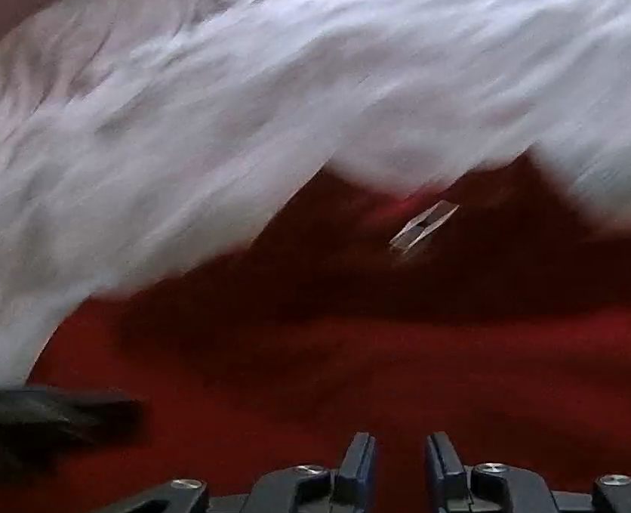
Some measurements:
Input: What's the depth to point column 495, row 378?
1. 19 centimeters
2. 31 centimeters
3. 53 centimeters
4. 90 centimeters
Output: 1.
Input: What's the z-distance of point column 349, row 184 from the camera?
1. 32 centimeters
2. 57 centimeters
Output: 1.
Input: From where this photo was taken, how far away is point column 589, row 286?
1. 22 centimeters
2. 32 centimeters
Output: 1.
Input: Could you work out the distance between point column 152, row 97 and point column 589, row 286?
1. 15 centimeters
2. 63 centimeters
3. 31 centimeters
Output: 2.
